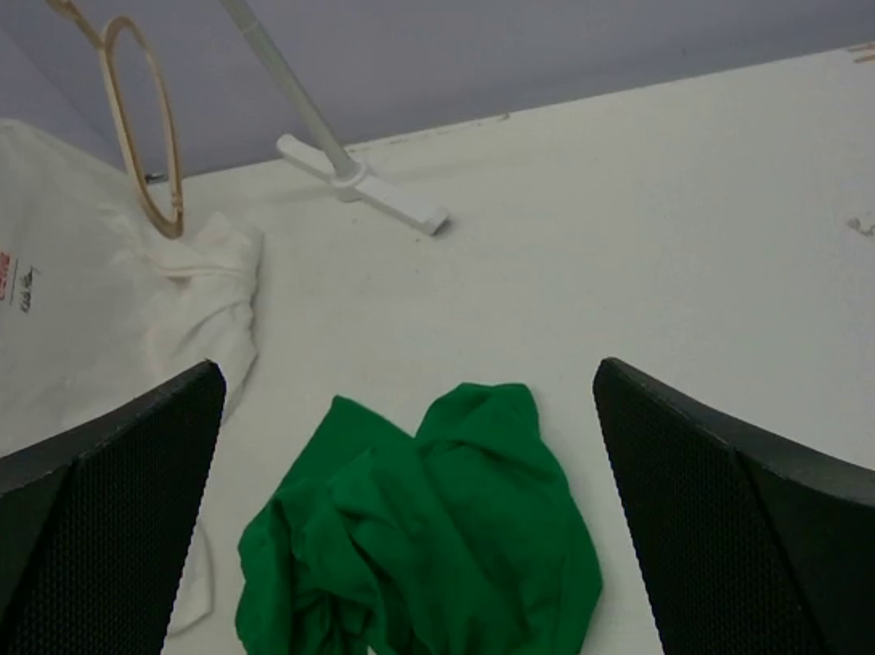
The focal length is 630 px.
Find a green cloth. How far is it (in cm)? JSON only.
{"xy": [440, 541], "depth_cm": 44.2}
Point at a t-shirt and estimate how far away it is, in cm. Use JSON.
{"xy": [47, 309], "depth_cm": 65.0}
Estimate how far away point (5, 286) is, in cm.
61.7
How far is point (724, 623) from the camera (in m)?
0.088
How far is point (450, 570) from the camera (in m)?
0.435
